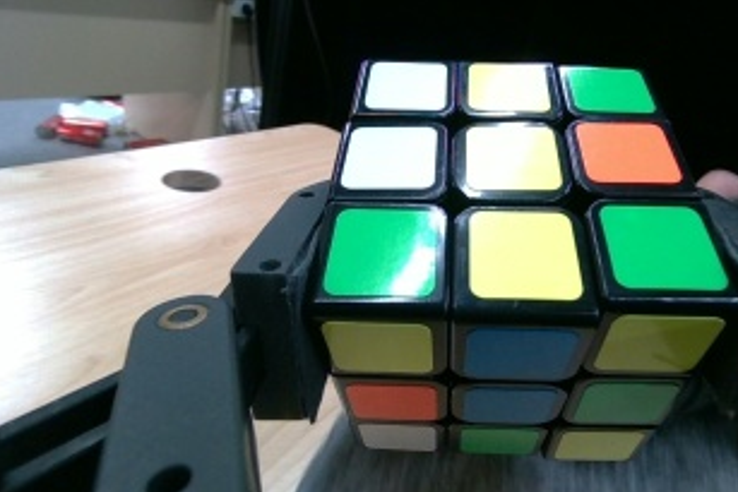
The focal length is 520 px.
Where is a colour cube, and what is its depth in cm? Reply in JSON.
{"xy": [522, 303], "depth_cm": 7.7}
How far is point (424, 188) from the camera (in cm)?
9.1
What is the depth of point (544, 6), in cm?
118.1
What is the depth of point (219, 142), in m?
0.573
